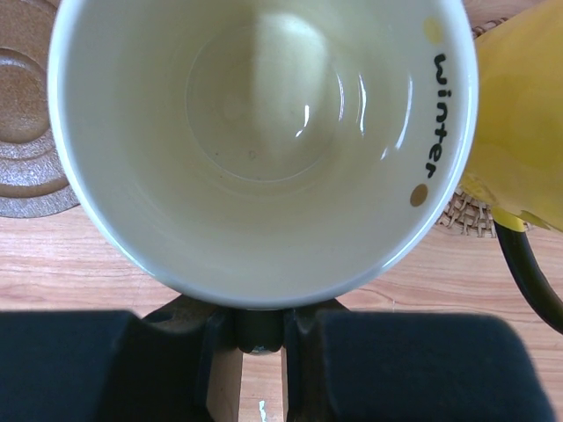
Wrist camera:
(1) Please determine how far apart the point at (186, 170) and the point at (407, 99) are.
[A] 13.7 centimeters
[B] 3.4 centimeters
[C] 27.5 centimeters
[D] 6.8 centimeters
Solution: [D] 6.8 centimeters
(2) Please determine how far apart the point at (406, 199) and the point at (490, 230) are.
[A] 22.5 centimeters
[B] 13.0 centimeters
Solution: [B] 13.0 centimeters
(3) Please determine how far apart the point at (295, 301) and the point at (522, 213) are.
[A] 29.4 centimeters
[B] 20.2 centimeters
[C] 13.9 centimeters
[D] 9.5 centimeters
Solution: [D] 9.5 centimeters
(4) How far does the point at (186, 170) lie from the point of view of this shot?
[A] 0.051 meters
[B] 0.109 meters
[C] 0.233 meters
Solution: [B] 0.109 meters
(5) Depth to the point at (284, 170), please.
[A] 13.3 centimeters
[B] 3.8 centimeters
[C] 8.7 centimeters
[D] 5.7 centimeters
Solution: [A] 13.3 centimeters
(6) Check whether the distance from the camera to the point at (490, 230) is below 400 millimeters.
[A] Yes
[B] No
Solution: [A] Yes
